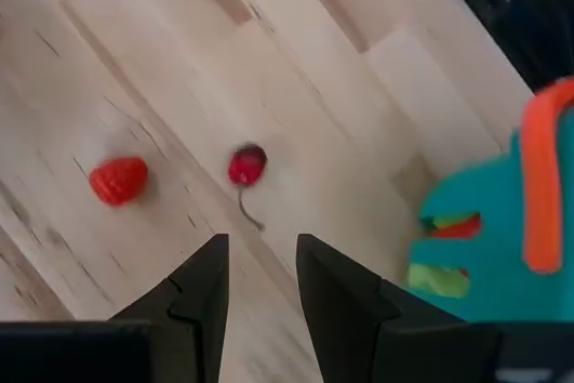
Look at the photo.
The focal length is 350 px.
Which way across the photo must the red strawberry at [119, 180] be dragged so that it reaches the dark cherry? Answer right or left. right
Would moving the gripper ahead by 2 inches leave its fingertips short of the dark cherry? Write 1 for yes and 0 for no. 1
